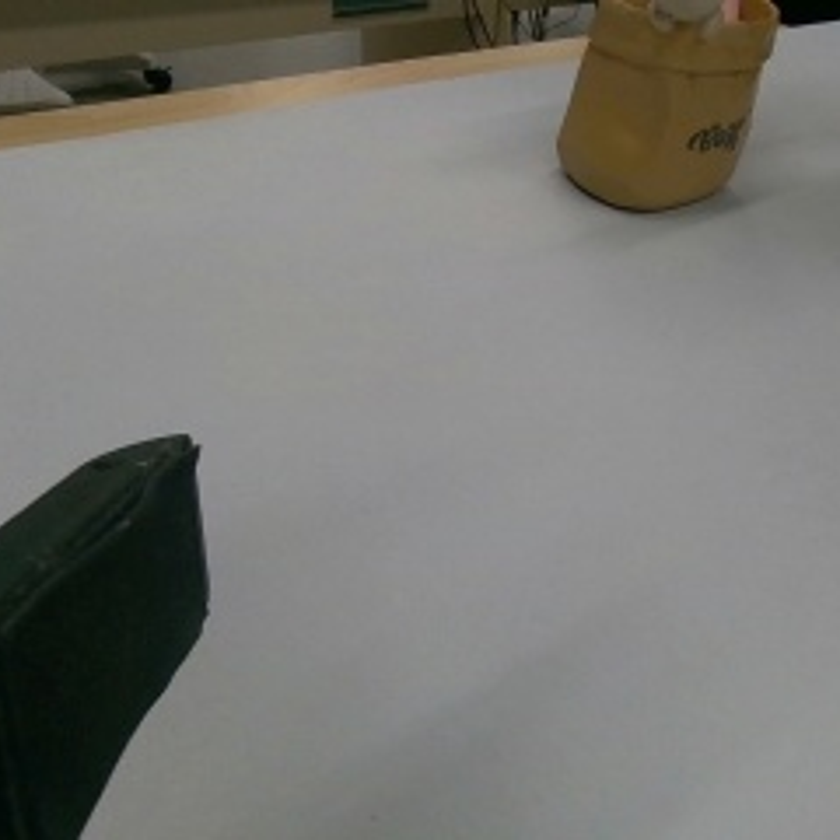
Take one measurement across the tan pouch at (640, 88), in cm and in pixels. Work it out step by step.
Physical size: about 7.6 cm
Edge pixels: (577, 70), (749, 119)
Size in the image = sqrt((749 - 577)^2 + (119 - 70)^2) = 179 px
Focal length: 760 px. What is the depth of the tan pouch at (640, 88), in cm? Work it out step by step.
Distance = focal length * physical size / size in the image = 760 * 7.6 / 179 = 32.3 cm
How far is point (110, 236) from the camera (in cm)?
29.0
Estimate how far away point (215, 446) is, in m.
0.212
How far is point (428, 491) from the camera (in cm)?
20.5
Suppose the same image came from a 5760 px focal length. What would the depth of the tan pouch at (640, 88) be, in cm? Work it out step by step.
Distance = focal length * physical size / size in the image = 5760 * 7.6 / 179 = 244.6 cm
